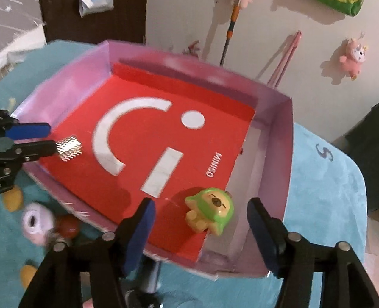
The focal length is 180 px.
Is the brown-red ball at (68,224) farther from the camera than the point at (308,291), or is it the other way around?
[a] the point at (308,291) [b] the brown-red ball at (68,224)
b
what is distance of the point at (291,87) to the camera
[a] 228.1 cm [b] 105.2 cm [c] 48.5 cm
b
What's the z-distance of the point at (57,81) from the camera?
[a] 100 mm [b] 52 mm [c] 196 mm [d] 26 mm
c
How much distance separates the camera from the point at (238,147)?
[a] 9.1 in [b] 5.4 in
a
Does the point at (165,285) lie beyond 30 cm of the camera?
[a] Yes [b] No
b
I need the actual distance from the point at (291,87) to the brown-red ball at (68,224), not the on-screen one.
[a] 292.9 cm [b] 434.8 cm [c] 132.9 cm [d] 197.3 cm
c
